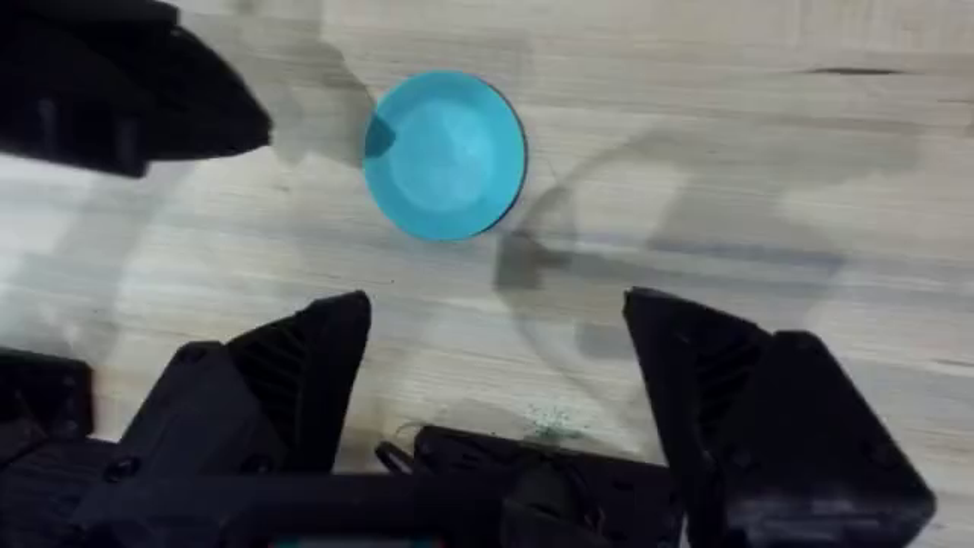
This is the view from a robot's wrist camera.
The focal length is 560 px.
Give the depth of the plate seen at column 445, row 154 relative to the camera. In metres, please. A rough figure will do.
About 0.39 metres
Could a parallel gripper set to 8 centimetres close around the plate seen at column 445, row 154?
No
